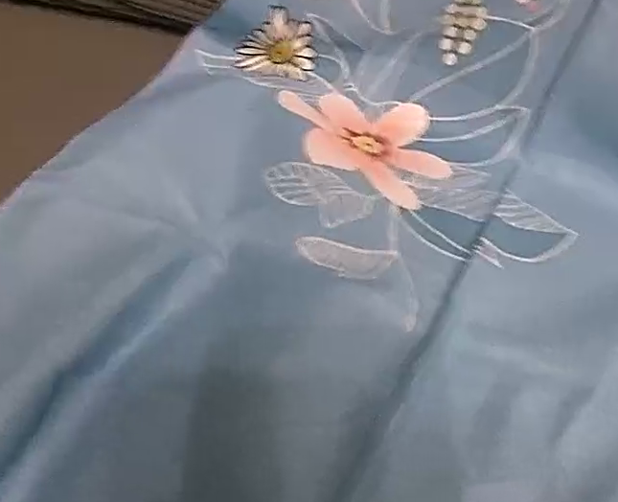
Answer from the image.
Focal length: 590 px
**the depth at the spot at (194,277)?**
about 25.5cm

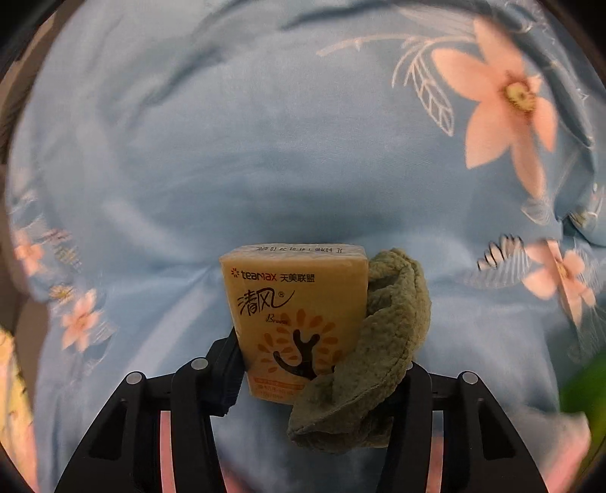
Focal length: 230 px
**the depth at the spot at (228,235)?**
about 15.1cm

